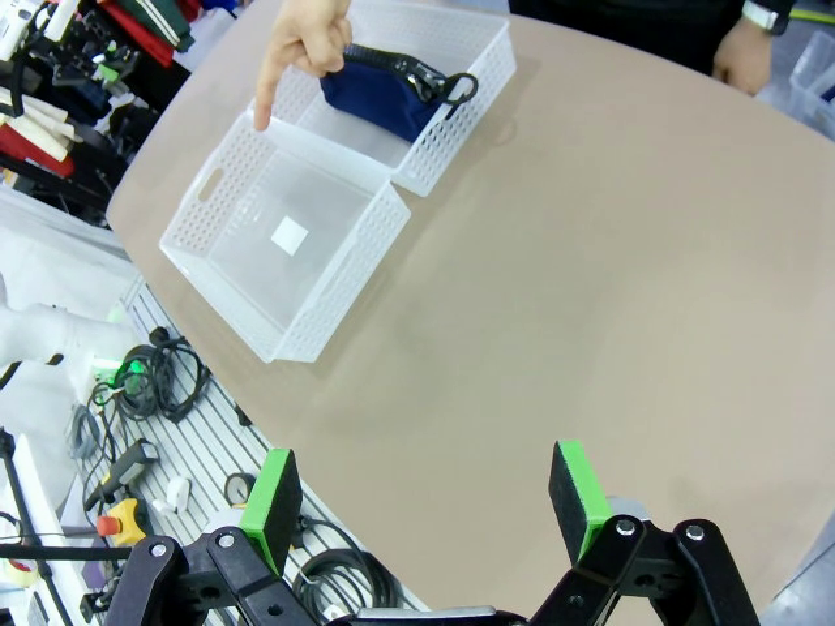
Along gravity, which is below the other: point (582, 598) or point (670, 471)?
point (670, 471)
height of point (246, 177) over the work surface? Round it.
roughly 2 centimetres
